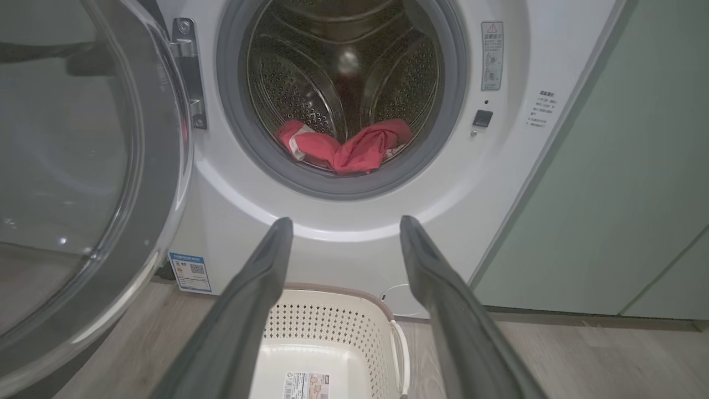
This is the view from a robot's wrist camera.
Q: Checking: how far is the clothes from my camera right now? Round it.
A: 52 centimeters
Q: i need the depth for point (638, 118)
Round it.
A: 39 centimeters
